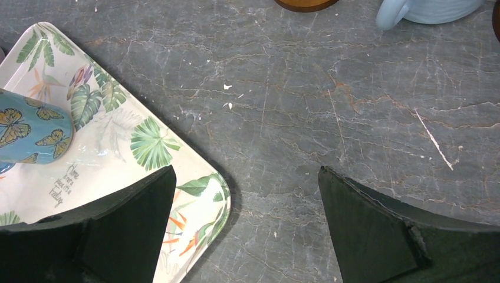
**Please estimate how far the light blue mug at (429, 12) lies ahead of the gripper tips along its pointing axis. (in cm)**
17.5 centimeters

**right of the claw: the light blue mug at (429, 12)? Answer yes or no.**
Yes

